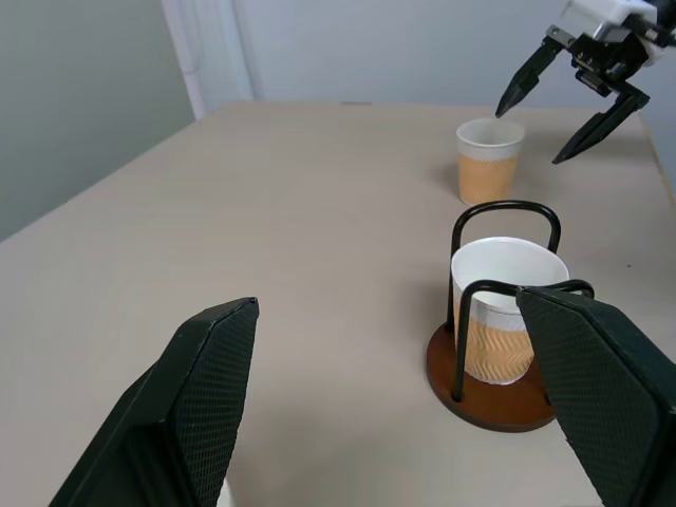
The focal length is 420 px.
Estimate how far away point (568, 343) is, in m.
0.081
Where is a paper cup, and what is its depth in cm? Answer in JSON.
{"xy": [482, 166], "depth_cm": 41.5}
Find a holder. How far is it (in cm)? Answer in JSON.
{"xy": [477, 407], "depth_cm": 27.3}
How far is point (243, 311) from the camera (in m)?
0.094
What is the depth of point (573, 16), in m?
0.323
